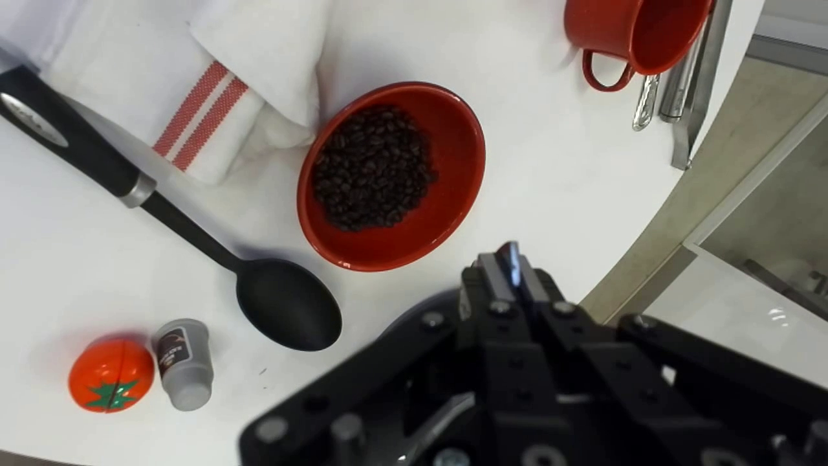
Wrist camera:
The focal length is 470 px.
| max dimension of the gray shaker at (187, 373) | 7.8 centimeters |
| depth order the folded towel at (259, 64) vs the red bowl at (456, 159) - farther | the red bowl |
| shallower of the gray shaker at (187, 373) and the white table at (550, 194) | the gray shaker |
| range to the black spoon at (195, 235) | 35.9 centimeters |
